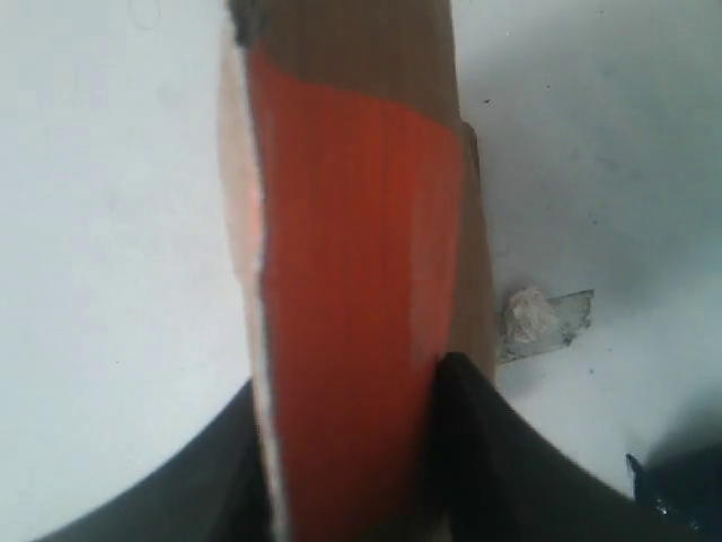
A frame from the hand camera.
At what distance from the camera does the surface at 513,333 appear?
Approx. 0.219 metres.
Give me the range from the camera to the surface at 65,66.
Approx. 0.251 metres.
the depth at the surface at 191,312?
Approx. 0.239 metres.
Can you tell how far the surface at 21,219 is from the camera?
Approx. 0.248 metres.
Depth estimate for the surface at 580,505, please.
Approx. 0.073 metres.
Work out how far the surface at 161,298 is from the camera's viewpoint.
Approx. 0.241 metres.
